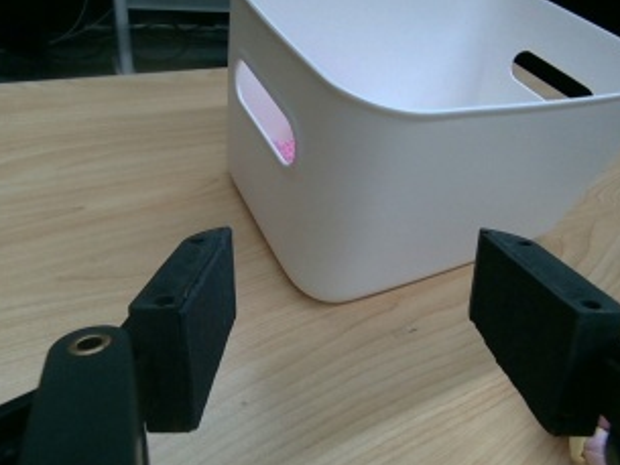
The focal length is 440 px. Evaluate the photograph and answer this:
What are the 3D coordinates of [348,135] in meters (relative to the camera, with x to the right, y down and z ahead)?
(0.016, -0.041, 0.186)

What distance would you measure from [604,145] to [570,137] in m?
0.05

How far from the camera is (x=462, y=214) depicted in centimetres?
25.5

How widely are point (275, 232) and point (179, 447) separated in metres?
0.13

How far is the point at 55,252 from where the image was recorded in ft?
0.90

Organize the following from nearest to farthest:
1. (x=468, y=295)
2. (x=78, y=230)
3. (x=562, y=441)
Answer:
(x=562, y=441), (x=78, y=230), (x=468, y=295)

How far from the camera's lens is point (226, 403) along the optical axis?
0.757 feet

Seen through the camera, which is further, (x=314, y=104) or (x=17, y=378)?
(x=17, y=378)

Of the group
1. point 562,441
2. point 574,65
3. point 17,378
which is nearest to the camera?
point 17,378

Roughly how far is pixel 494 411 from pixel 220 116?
327 mm

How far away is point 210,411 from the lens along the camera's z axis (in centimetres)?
22.6

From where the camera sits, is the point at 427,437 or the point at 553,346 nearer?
the point at 553,346

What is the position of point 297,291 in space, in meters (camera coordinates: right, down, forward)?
(-0.008, 0.039, 0.290)

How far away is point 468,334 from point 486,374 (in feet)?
0.10

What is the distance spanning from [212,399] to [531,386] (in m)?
0.19

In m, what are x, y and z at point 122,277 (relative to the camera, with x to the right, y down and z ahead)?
(-0.115, 0.028, 0.271)

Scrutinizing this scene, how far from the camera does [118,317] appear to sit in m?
0.25

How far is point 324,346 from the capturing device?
265mm

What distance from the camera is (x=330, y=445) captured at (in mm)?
226

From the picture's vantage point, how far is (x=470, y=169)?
22.0cm

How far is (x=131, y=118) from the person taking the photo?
385mm

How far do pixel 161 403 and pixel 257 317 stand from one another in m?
0.20

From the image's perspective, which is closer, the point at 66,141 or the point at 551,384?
the point at 551,384
